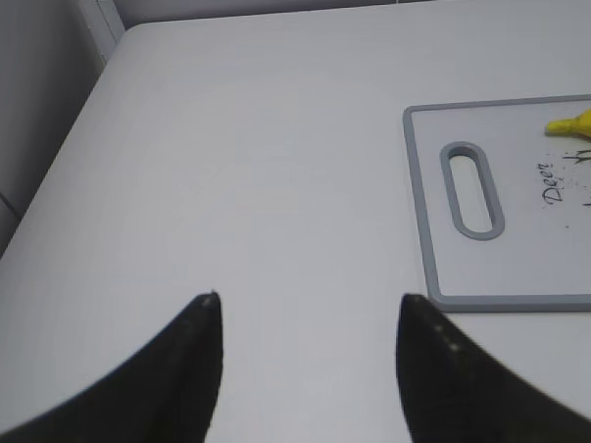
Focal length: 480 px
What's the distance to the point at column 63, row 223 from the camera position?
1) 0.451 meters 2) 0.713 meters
1)
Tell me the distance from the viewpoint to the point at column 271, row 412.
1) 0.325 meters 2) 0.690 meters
1)
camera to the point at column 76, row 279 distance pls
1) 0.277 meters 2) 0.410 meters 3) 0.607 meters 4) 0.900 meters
2)
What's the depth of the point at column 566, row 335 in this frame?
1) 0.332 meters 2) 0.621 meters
1)
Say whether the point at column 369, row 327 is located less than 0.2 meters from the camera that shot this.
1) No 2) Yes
1)
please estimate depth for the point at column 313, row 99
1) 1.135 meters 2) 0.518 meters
2)
